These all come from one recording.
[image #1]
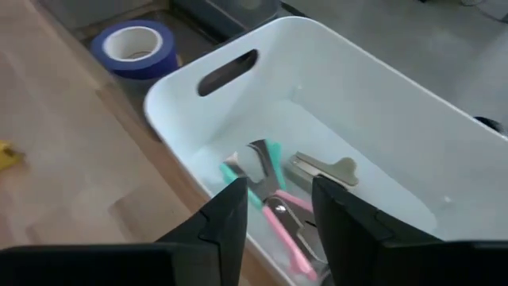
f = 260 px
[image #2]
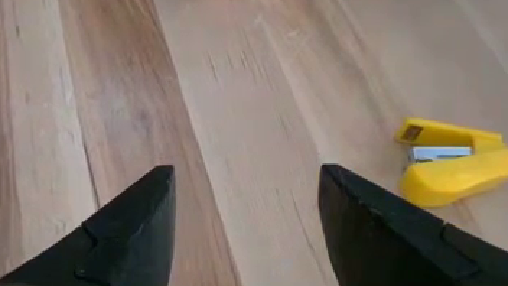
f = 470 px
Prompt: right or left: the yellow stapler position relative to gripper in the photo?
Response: right

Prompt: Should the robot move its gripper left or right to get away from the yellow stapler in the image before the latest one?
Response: right

